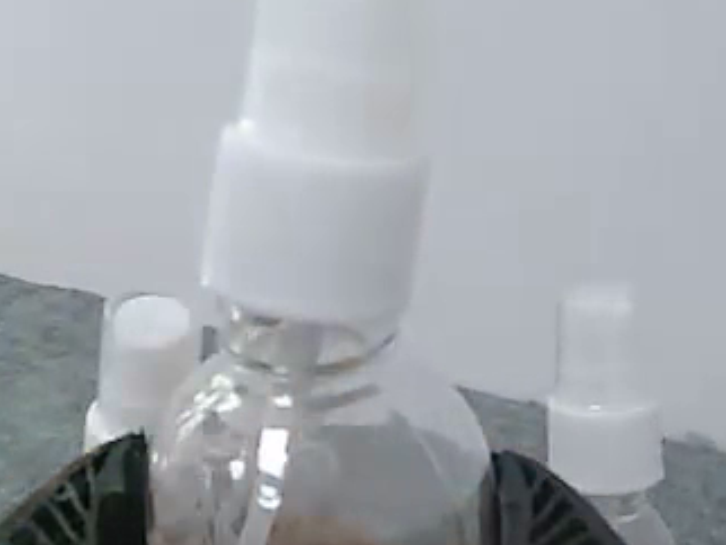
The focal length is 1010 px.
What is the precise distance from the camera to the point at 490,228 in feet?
1.427

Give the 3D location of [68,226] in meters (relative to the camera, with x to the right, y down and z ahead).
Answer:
(-0.147, -0.023, 0.503)

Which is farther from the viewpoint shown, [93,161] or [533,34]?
[93,161]

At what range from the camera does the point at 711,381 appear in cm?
42.4

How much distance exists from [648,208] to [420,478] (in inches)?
12.39

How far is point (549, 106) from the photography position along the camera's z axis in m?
0.407

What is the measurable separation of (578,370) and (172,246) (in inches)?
12.12

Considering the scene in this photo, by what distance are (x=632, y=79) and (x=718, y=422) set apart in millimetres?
147

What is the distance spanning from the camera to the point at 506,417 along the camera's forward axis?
17.58 inches

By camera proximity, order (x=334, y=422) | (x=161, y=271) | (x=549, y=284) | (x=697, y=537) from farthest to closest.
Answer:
(x=161, y=271)
(x=549, y=284)
(x=697, y=537)
(x=334, y=422)

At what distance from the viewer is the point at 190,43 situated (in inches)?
17.59

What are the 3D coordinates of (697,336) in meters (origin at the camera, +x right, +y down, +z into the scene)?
(0.136, 0.026, 0.420)

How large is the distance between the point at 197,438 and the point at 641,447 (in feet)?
0.413

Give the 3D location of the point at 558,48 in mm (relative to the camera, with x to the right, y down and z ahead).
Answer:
(75, -87, 397)

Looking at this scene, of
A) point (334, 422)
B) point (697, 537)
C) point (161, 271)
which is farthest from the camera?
point (161, 271)

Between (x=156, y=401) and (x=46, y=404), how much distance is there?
0.248 metres

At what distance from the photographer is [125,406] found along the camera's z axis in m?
0.196

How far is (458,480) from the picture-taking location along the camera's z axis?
0.119 metres

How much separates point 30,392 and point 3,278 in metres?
0.116

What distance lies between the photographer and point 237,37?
0.439 m

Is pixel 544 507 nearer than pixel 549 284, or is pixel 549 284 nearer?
pixel 544 507

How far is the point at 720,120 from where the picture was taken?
387mm

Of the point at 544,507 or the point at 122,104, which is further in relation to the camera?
the point at 122,104
